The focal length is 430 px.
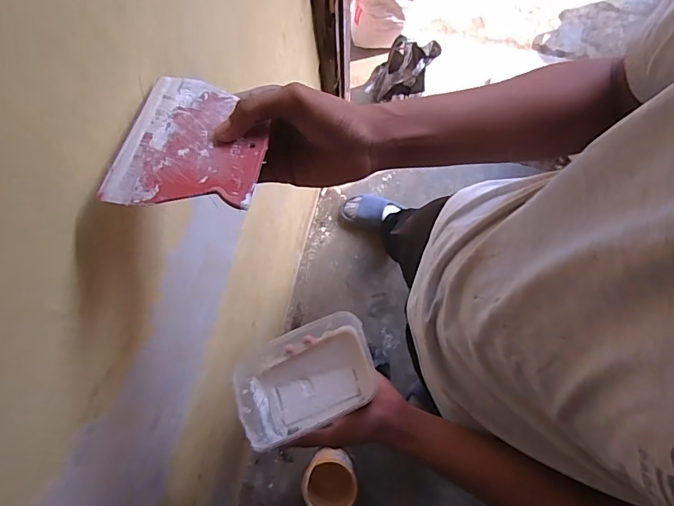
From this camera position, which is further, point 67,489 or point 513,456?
point 513,456

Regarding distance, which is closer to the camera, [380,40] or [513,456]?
[513,456]

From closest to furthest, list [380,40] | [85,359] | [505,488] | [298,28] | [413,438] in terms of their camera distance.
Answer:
[85,359]
[505,488]
[413,438]
[298,28]
[380,40]

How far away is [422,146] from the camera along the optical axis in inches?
13.85

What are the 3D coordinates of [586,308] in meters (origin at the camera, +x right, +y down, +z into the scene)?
(0.162, 0.036, 0.278)

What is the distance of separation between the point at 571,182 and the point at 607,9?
170.8 centimetres

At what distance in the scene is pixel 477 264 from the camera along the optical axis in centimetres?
40.7

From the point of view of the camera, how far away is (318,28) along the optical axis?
0.83 metres

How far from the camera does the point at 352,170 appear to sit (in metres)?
0.35

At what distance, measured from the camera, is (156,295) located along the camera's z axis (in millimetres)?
458

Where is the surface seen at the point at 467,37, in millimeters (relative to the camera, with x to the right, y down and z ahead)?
(480, -792, 1572)

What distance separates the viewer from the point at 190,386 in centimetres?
62.2

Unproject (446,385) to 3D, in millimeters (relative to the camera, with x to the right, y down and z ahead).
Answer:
(118, 142, 462)

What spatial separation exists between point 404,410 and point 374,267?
3.052ft

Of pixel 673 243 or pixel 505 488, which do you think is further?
pixel 505 488

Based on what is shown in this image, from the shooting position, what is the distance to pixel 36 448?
1.057 ft

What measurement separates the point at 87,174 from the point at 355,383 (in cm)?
36.6

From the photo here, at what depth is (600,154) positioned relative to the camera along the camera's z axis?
0.924 ft

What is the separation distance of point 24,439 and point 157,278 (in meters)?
0.18

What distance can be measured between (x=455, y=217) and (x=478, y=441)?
0.835ft

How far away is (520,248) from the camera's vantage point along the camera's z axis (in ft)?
1.16

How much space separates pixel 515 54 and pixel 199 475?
63.75 inches

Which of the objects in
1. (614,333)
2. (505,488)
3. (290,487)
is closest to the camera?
(614,333)
